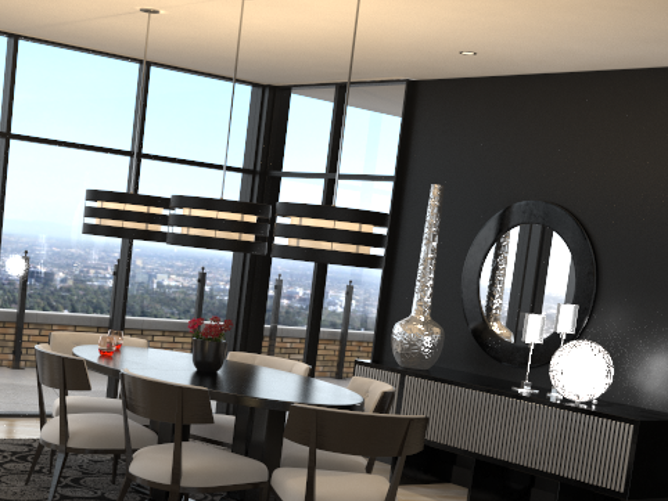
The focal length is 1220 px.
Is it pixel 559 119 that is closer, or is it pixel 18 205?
pixel 559 119

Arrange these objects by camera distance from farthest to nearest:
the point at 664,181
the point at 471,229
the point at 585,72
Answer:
the point at 471,229 > the point at 585,72 > the point at 664,181

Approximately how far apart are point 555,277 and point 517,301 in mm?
319

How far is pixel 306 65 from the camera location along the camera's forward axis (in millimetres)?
8810

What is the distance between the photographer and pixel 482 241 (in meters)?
8.33

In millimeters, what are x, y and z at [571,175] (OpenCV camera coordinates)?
(1458, -452, 7885)

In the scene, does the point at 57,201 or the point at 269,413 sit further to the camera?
the point at 57,201

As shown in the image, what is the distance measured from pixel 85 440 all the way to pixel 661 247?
351 centimetres

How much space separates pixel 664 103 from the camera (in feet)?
24.5

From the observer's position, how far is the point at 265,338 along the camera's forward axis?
9.95 meters

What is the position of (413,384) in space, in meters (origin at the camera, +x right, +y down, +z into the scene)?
(0.51, 0.86, 7.88)

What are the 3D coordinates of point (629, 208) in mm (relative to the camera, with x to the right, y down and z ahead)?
(1737, -235, 7549)

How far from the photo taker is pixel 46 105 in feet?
29.0

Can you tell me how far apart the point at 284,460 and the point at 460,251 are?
2768mm

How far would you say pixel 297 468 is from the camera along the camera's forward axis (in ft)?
18.8

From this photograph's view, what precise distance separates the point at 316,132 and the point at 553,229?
2.47 m

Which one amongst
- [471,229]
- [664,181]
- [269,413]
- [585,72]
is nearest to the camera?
[269,413]

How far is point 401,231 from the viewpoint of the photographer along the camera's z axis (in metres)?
8.94

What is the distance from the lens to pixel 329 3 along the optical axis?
257 inches

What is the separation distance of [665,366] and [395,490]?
2.50 m

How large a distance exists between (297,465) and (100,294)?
3520mm

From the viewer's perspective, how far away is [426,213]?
877 centimetres
